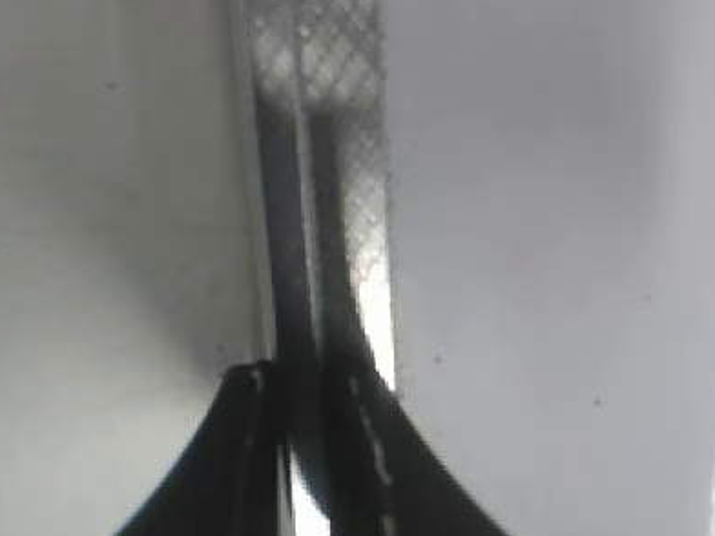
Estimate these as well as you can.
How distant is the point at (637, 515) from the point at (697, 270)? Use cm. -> 3.9 centimetres
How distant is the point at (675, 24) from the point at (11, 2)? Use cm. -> 7.8 centimetres
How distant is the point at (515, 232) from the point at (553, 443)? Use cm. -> 3.4 centimetres
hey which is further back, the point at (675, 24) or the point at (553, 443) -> the point at (553, 443)
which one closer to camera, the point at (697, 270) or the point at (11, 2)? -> the point at (11, 2)
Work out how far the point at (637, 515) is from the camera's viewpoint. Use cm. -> 14.1 centimetres
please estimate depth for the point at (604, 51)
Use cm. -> 10.9 centimetres
